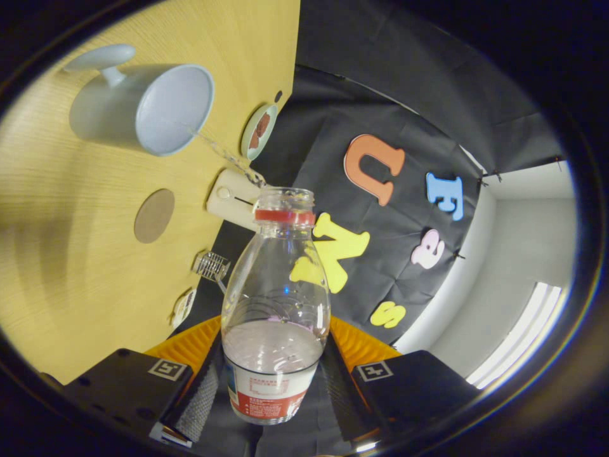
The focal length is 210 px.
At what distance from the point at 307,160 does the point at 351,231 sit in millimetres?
388

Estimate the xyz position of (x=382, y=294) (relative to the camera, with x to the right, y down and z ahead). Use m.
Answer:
(0.432, 0.393, 1.012)

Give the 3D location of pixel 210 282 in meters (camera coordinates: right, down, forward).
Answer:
(-0.398, 0.266, 0.804)

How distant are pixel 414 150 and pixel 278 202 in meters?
1.07

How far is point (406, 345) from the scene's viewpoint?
1.27 metres

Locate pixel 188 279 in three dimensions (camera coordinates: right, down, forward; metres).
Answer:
(-0.382, 0.196, 0.597)

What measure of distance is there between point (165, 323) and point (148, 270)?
1.262 feet

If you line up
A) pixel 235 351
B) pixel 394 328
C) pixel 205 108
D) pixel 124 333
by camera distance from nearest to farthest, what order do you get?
pixel 235 351, pixel 205 108, pixel 124 333, pixel 394 328

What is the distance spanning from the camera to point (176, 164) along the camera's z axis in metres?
0.24

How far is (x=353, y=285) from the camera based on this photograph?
3.141ft

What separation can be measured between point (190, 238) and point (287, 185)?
45.1cm

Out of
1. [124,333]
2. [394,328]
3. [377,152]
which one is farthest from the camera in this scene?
[394,328]

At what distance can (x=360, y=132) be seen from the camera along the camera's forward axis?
80.8 centimetres

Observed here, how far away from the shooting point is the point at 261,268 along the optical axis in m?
0.09

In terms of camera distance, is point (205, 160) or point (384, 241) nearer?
point (205, 160)

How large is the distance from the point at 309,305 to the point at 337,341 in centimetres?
3.3

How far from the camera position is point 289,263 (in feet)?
0.31

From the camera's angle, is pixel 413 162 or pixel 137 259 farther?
pixel 413 162

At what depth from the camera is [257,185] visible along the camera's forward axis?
0.45m

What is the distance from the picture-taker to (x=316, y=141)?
2.548 ft

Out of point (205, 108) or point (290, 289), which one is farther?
point (205, 108)

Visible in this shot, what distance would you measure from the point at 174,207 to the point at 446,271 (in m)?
1.47

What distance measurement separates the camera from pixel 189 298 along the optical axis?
21.29 inches
